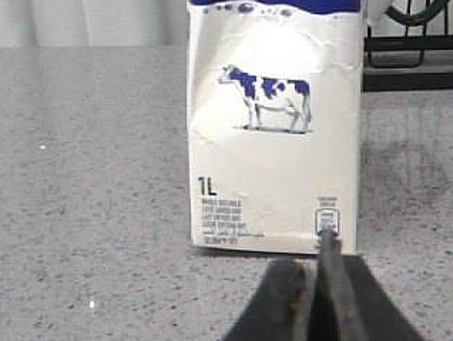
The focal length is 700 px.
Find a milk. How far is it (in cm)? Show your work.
Location: (275, 47)
Edges: (188, 44), (362, 44)
Size in pixels = 362 - 188 = 174 px
Real size ≈ 7.1 cm
Depth = focal length · real size / size in pixels = 700 · 7.1 / 174 = 28.6 cm
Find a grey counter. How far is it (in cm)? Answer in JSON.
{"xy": [27, 263], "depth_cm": 31.7}
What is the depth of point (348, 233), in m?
0.306
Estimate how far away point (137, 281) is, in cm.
30.1
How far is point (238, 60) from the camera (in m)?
0.284
